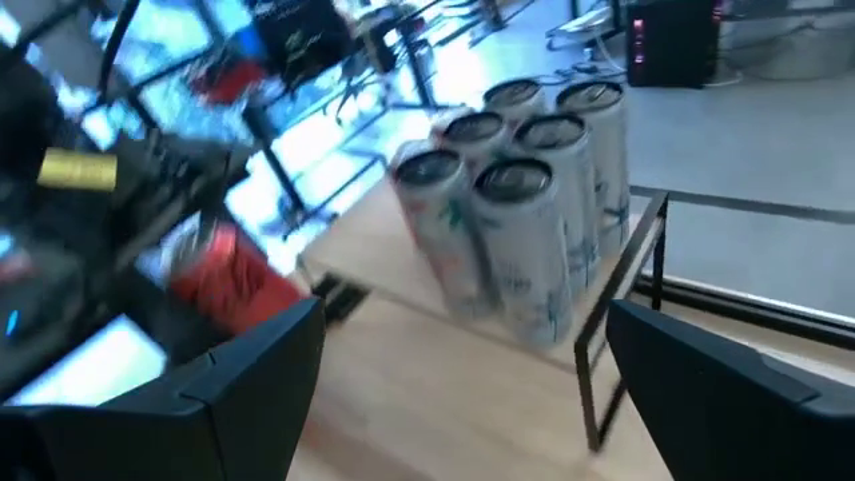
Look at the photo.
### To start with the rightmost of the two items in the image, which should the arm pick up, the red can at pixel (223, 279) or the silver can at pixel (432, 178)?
the silver can

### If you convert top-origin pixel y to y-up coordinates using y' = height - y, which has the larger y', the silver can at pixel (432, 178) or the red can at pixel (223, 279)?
the silver can

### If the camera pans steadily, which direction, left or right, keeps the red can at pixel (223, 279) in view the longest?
left

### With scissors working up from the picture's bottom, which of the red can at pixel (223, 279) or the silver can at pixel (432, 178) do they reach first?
the red can

